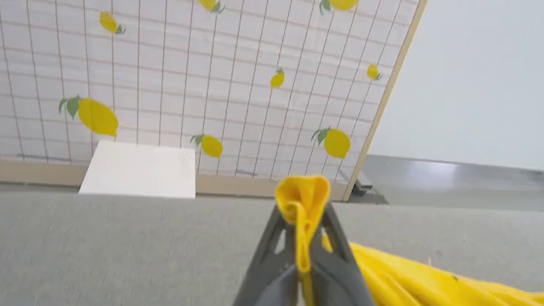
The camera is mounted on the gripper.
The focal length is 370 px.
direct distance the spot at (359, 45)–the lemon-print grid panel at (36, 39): 27 inches
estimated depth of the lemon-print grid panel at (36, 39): 29 inches
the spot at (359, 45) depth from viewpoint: 35 inches
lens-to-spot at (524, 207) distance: 54 inches
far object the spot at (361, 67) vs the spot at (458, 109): the spot at (458, 109)
